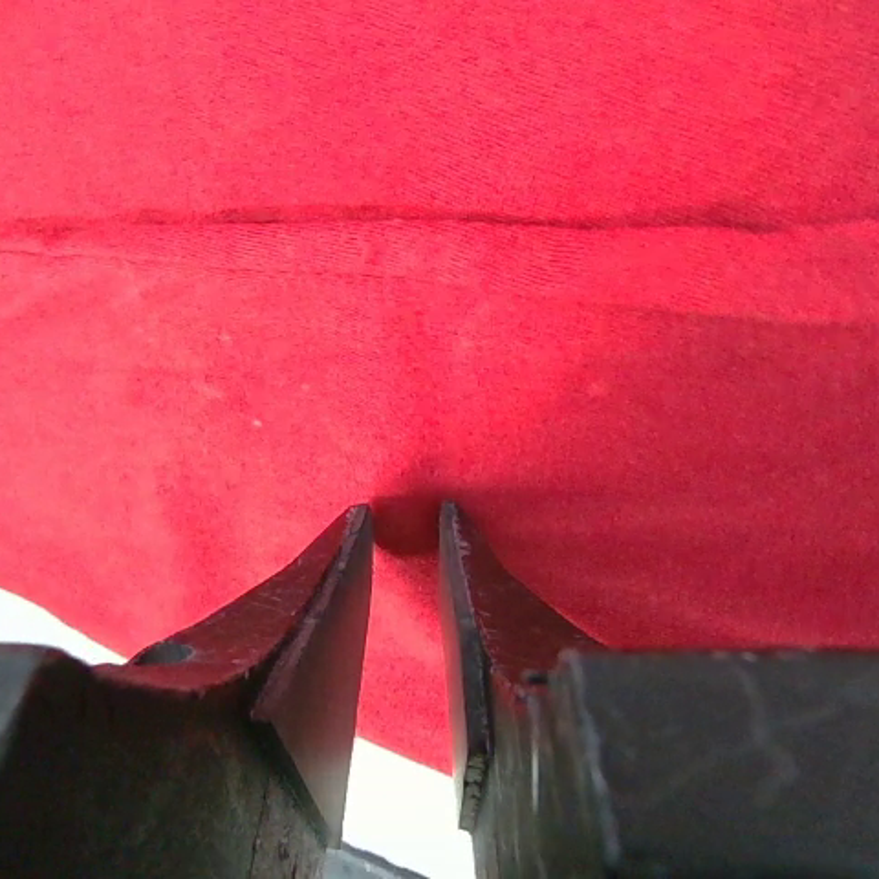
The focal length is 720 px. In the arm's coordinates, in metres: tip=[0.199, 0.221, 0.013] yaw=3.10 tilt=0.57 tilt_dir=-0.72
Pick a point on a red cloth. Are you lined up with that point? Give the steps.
Red cloth: pixel (722, 438)
Going straight down, the gripper lands at: (406, 523)
Error right in the picture: about 0.056 m
Error up in the picture: about 0.032 m
Picture right, in the arm's axes = (cos(yaw), sin(yaw)) = (cos(3.10), sin(3.10)) = (-0.999, 0.042)
Picture up, in the arm's axes = (-sin(yaw), cos(yaw)) = (-0.042, -0.999)
Move = error right * picture right + error up * picture up = 0.056 * (-0.999, 0.042) + 0.032 * (-0.042, -0.999) = (-0.057, -0.030) m
Target = tip + move = (0.199, 0.221) + (-0.057, -0.030) = (0.142, 0.191) m
Distance to move = sqrt((-0.057)^2 + (-0.030)^2) = 0.064 m
Lined up (within 0.02 m)? 0.064 >= 0.02, so no
